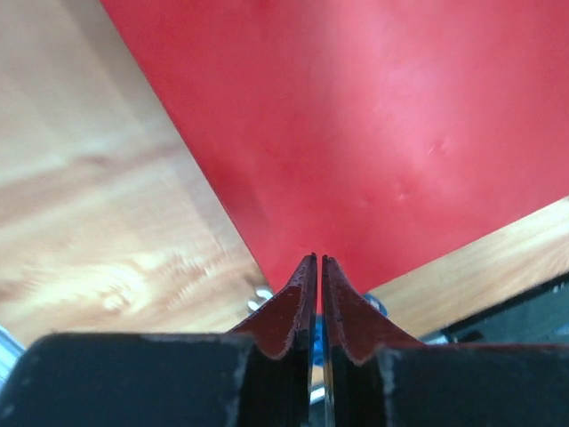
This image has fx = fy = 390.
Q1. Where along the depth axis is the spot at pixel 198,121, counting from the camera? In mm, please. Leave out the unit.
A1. 152

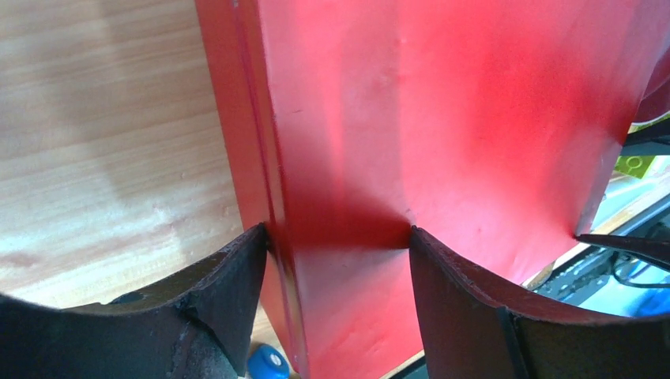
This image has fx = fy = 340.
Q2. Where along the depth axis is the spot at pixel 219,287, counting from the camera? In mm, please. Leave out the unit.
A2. 87

